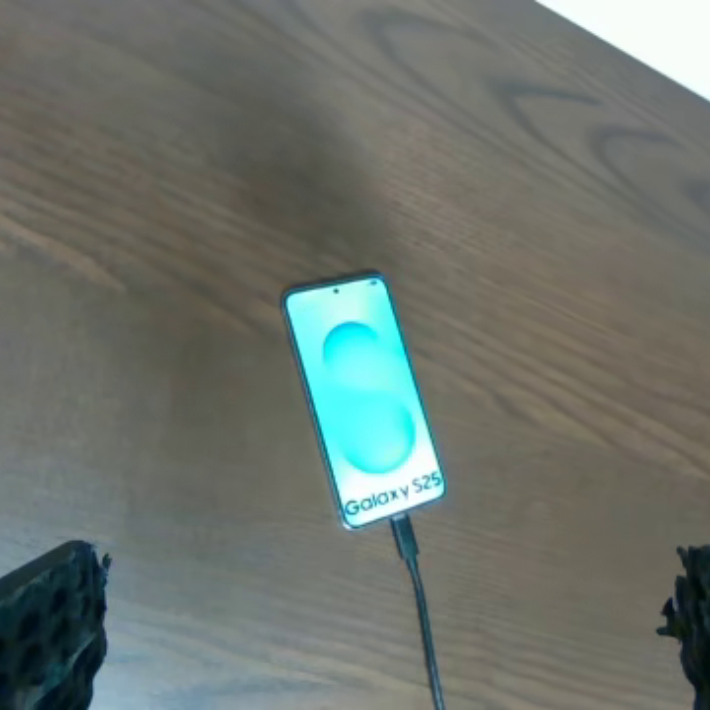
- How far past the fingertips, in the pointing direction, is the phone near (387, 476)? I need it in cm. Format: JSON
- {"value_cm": 24.2}
